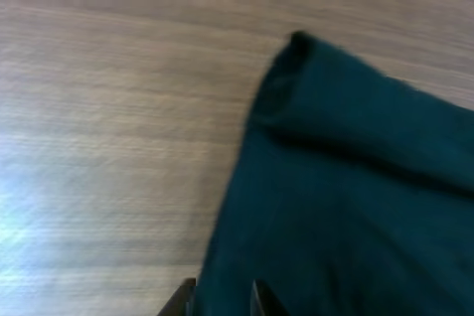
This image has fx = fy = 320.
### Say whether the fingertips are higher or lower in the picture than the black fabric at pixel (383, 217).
lower

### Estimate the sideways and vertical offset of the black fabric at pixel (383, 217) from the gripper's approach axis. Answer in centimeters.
right: 9.5 and down: 3.5

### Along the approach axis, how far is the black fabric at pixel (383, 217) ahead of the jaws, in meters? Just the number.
0.096

